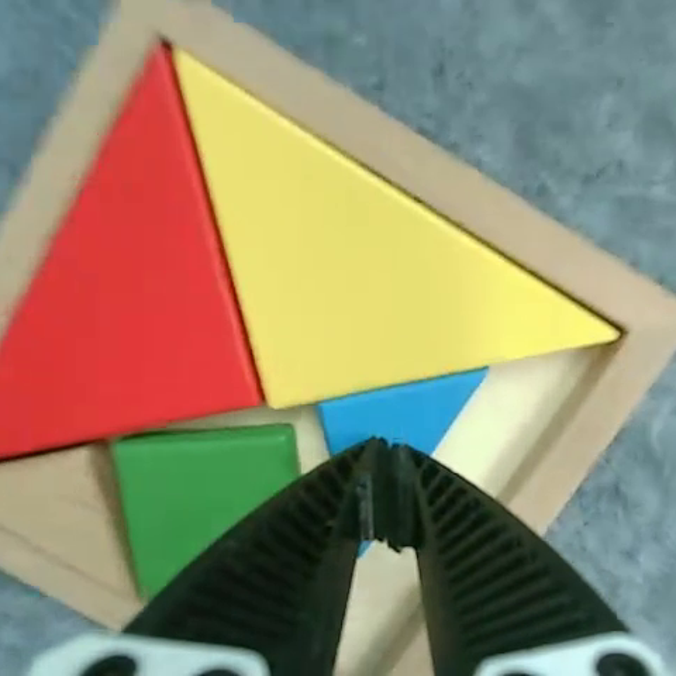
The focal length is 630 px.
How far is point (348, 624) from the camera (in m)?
0.143
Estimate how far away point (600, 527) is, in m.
0.140
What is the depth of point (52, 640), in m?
0.148
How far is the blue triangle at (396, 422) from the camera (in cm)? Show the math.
Physical span ≈ 2.8 cm
Opposite edges: (324, 437), (461, 410)
Span in pixels = sqrt((461 - 324)^2 + (437 - 410)^2) = 140 px
Distance = focal length * physical span / span in pixels = 630 * 2.8 / 140 = 12.6 cm
